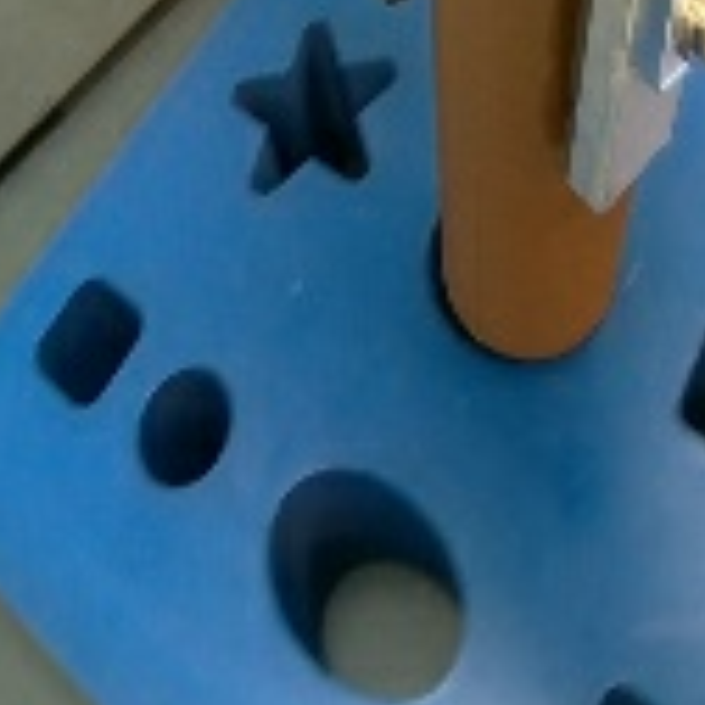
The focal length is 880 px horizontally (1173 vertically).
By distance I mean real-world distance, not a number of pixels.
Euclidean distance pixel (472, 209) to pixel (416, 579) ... 9 centimetres
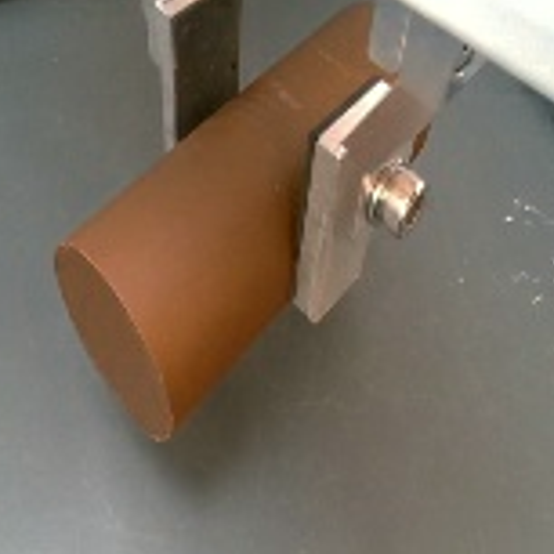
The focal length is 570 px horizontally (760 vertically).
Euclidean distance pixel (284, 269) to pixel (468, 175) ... 12 centimetres
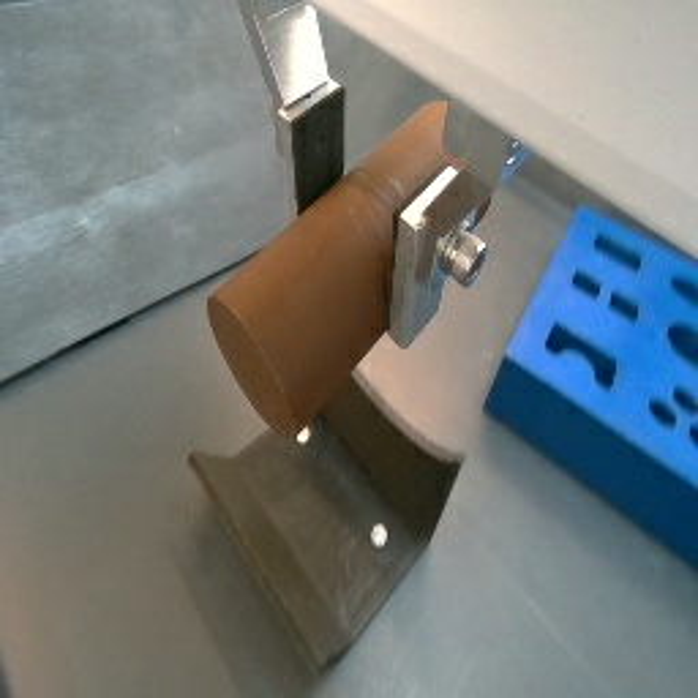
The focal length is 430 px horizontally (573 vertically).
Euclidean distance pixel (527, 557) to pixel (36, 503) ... 32 centimetres
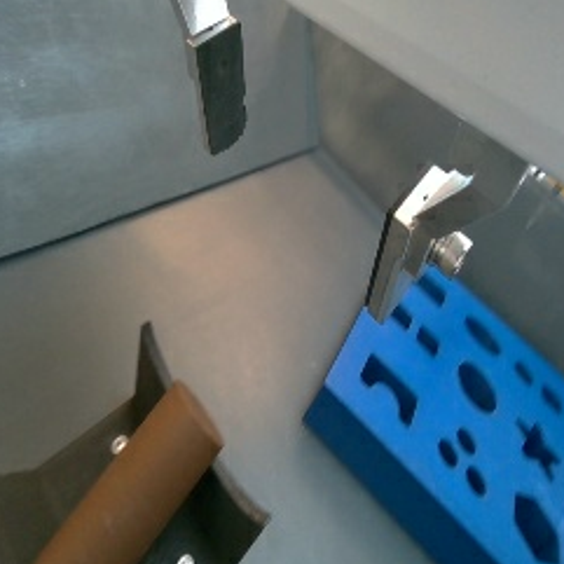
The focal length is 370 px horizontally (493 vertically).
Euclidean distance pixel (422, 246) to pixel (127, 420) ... 24 centimetres
